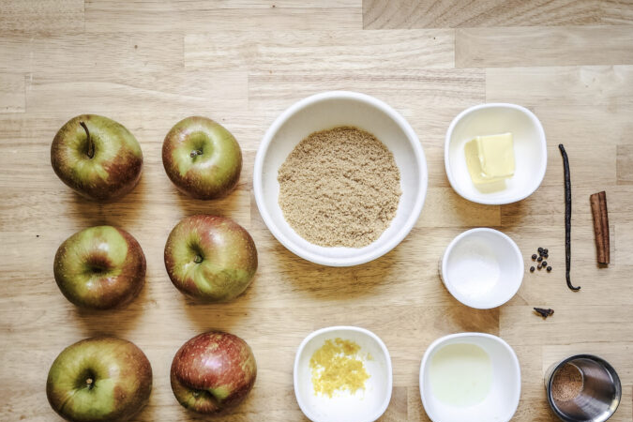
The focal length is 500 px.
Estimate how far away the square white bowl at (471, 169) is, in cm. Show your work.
Edges: (443, 154), (547, 154)
Actual span: about 9.6 cm
Span in the image = 547 - 443 = 104 px
Depth = focal length * actual span / span in the image = 500 * 9.6 / 104 = 46.2 cm
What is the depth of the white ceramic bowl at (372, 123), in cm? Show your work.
Edges: (335, 90), (335, 267)
Actual span: about 15.9 cm
Span in the image = 267 - 90 = 177 px
Depth = focal length * actual span / span in the image = 500 * 15.9 / 177 = 44.9 cm
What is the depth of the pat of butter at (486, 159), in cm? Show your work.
Edges: (489, 135), (489, 183)
Actual span: about 4.3 cm
Span in the image = 183 - 135 = 48 px
Depth = focal length * actual span / span in the image = 500 * 4.3 / 48 = 44.8 cm
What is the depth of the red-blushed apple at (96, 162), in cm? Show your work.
Edges: (50, 157), (143, 157)
Actual span: about 7.8 cm
Span in the image = 143 - 50 = 93 px
Depth = focal length * actual span / span in the image = 500 * 7.8 / 93 = 41.9 cm
